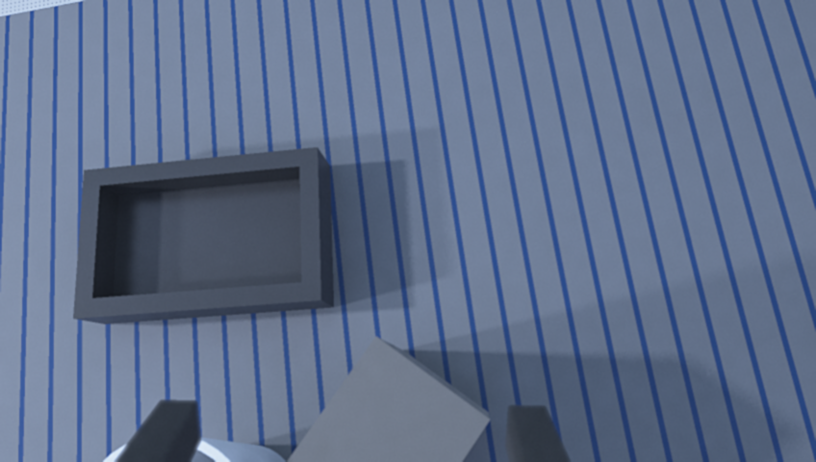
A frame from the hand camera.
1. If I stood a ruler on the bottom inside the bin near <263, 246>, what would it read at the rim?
0.017 m
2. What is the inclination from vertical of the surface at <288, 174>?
1 deg
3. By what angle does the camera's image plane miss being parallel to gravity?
75 deg
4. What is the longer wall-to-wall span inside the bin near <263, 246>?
0.098 m
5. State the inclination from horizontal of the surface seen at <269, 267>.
0 deg
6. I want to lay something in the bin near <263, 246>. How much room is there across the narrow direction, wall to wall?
0.054 m
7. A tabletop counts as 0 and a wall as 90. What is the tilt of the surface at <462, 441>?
0 deg
